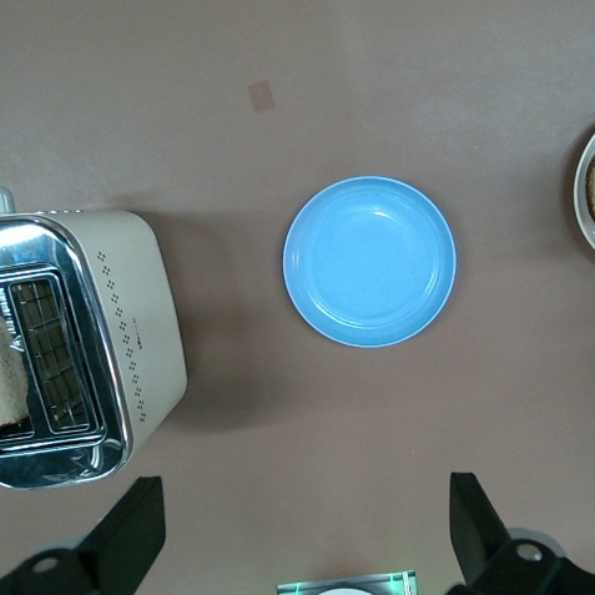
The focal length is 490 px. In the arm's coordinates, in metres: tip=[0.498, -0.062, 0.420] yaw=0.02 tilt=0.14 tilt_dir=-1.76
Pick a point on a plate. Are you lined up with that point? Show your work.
Plate: at (368, 248)
Going straight down, the gripper lands at: (341, 274)
Offset right in the image: about 0.033 m
Offset up in the image: about 0.029 m
Image right, in the arm's axes = (cos(yaw), sin(yaw)) = (cos(0.02), sin(0.02)) = (1.000, 0.020)
Image up, in the arm's axes = (-sin(yaw), cos(yaw)) = (-0.020, 1.000)
Move = offset right * image right + offset up * image up = 0.033 * (1.000, 0.020) + 0.029 * (-0.020, 1.000) = (0.032, 0.030) m
Goal = tip + move = (0.498, -0.062) + (0.032, 0.030) = (0.530, -0.032) m
Length of the move = sqrt(0.032^2 + 0.030^2) = 0.044 m
Lined up (within 0.02 m)? 0.044 >= 0.02, so no
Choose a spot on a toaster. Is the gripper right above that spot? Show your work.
Toaster: at (75, 280)
Going straight down, the gripper lands at: (341, 274)
Offset right in the image: about -0.220 m
Offset up in the image: about 0.028 m
Image right, in the arm's axes = (cos(yaw), sin(yaw)) = (cos(0.02), sin(0.02)) = (1.000, 0.020)
Image up, in the arm's axes = (-sin(yaw), cos(yaw)) = (-0.020, 1.000)
Move = offset right * image right + offset up * image up = -0.220 * (1.000, 0.020) + 0.028 * (-0.020, 1.000) = (-0.221, 0.024) m
Goal = tip + move = (0.498, -0.062) + (-0.221, 0.024) = (0.277, -0.038) m
Length of the move = sqrt((-0.221)^2 + 0.024^2) = 0.222 m
Lined up (within 0.02 m)? 0.222 >= 0.02, so no
